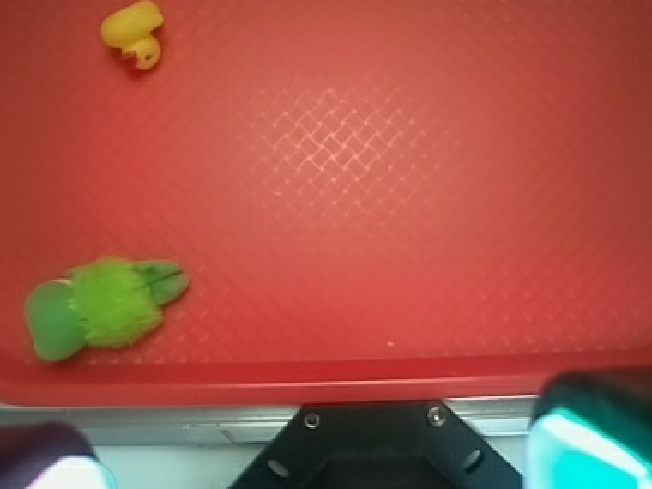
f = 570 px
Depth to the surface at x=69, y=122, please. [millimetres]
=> 289 millimetres
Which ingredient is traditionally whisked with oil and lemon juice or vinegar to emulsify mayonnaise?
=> Egg yolk
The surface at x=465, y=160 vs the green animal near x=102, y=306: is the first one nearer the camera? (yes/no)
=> no
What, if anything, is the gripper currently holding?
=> Nothing
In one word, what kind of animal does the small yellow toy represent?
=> Duck
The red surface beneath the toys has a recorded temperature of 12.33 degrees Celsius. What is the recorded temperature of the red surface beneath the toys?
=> 12.33 degrees Celsius
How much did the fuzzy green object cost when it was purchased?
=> The price of the fuzzy green object cannot be determined from the photo.
